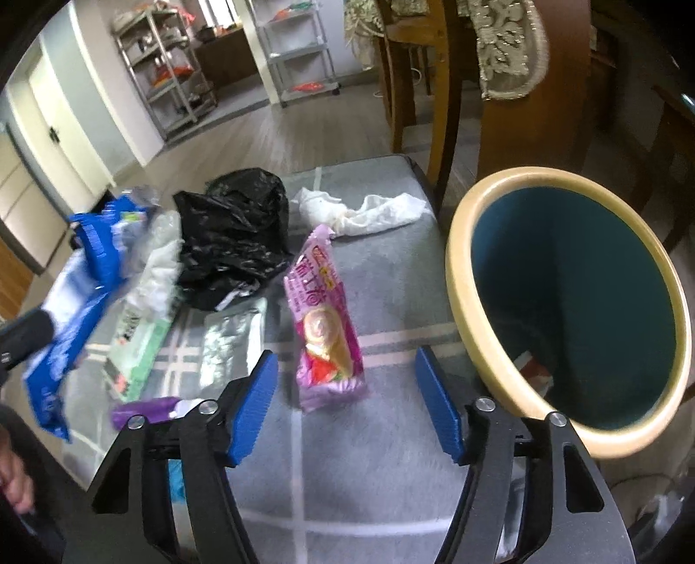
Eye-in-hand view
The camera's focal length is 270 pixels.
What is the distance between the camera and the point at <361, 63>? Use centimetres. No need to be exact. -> I'd estimate 70 centimetres.
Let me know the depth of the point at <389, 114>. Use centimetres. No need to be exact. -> That's 81 centimetres.
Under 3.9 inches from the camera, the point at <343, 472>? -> Nope
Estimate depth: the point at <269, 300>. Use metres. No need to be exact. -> Roughly 0.21 metres from the viewpoint.
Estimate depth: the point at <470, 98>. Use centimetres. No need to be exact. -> Around 95 centimetres.
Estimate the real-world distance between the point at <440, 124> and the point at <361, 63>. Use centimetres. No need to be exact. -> They're about 62 centimetres apart.
